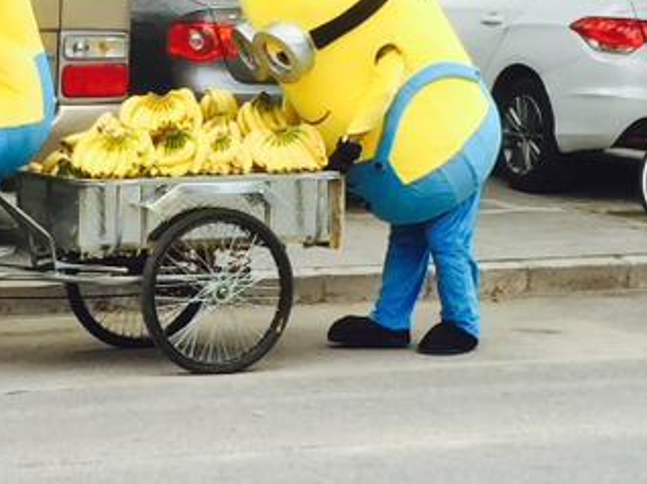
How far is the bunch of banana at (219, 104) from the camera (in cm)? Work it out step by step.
Endpoints: (200, 104), (239, 104)
True size ≈ 15.5 cm
Size in the image = 239 - 200 = 39 px
Focal length ≈ 2110 px
Depth = focal length · true size / size in the image = 2110 · 15.5 / 39 = 838.6 cm
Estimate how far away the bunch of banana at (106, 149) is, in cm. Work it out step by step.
Endpoints: (72, 144), (153, 149)
True size ≈ 30.4 cm
Size in the image = √((153 - 72)² + (149 - 144)²) = 81 px
Depth = focal length · true size / size in the image = 2110 · 30.4 / 81 = 791.9 cm
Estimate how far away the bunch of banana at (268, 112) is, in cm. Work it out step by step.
Endpoints: (236, 119), (294, 116)
True size ≈ 22.5 cm
Size in the image = √((294 - 236)² + (119 - 116)²) = 58 px
Depth = focal length · true size / size in the image = 2110 · 22.5 / 58 = 818.5 cm
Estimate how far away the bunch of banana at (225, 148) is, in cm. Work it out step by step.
Endpoints: (223, 121), (223, 175)
True size ≈ 20.4 cm
Size in the image = 175 - 121 = 54 px
Depth = focal length · true size / size in the image = 2110 · 20.4 / 54 = 797.1 cm
